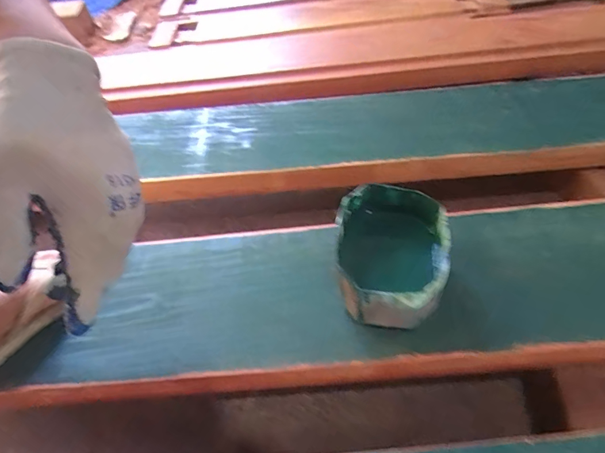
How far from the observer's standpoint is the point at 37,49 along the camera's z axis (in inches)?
9.41

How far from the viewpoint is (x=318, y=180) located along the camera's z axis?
2.534 feet

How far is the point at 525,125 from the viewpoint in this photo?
876 mm

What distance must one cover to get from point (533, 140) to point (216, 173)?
707 mm

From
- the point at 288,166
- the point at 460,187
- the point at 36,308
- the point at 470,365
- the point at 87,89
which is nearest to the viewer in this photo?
the point at 87,89

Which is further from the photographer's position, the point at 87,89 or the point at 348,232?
the point at 348,232

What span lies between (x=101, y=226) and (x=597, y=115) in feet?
3.389

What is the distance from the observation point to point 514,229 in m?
0.627

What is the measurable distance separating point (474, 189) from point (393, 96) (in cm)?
28.3

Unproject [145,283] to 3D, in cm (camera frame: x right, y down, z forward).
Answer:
(-24.0, 8.7, 60.9)

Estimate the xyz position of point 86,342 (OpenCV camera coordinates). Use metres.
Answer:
(-0.298, 0.161, 0.550)

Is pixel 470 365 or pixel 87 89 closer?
pixel 87 89

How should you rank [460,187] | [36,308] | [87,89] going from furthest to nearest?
[460,187] > [36,308] > [87,89]

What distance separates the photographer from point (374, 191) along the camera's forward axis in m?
0.603

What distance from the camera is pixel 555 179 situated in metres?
0.823

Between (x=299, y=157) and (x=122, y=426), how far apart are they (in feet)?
1.783

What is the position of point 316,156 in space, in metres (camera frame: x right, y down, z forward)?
(0.027, -0.142, 0.800)

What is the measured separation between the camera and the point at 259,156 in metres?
0.773

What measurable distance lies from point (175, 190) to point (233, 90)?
422mm

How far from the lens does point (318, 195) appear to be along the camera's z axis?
0.878m

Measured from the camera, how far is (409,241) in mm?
607

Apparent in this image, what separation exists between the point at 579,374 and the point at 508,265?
0.555 ft
